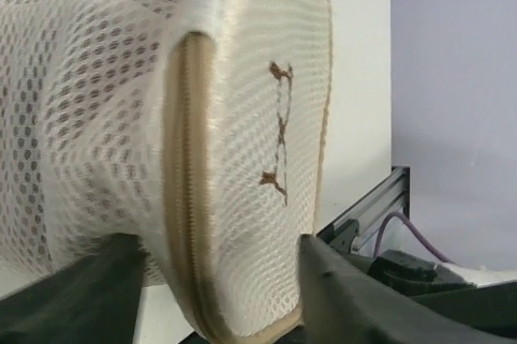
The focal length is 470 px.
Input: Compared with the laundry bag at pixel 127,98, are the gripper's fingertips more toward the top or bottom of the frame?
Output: Bottom.
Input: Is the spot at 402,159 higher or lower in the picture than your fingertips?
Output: Higher.
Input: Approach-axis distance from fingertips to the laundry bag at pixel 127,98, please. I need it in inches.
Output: 0.8 in.
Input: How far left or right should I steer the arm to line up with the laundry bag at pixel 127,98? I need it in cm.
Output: Left: 2.5 cm.
